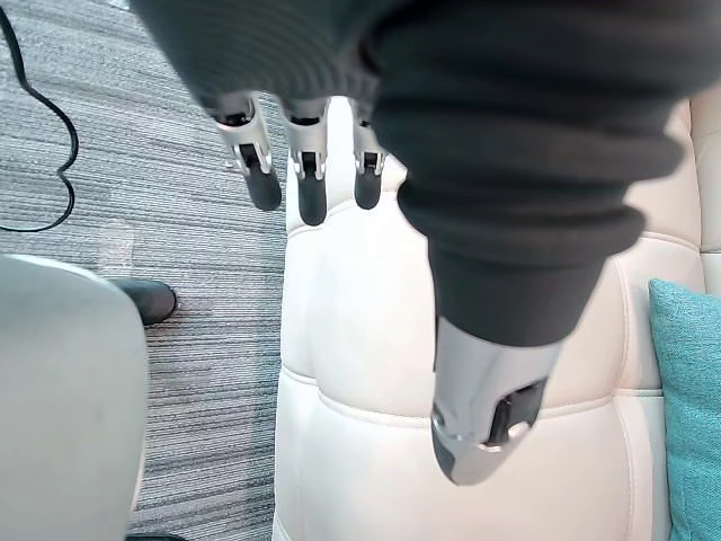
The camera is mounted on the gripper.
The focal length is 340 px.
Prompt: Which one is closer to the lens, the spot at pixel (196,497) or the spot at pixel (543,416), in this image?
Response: spot at pixel (543,416)

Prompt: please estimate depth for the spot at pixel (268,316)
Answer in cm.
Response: 58.2

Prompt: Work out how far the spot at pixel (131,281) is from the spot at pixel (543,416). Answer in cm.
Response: 55.1

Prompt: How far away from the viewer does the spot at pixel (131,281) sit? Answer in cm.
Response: 49.8

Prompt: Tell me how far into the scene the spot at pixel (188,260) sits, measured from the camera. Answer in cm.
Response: 54.2

